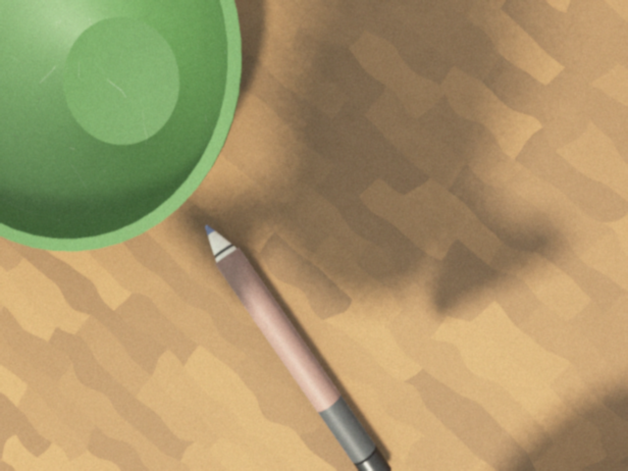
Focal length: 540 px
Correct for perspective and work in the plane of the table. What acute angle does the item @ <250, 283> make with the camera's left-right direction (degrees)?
55°
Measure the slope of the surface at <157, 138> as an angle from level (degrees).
39°
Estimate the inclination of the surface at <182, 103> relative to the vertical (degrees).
51°
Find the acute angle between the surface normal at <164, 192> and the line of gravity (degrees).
59°
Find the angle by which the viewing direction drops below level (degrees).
79°
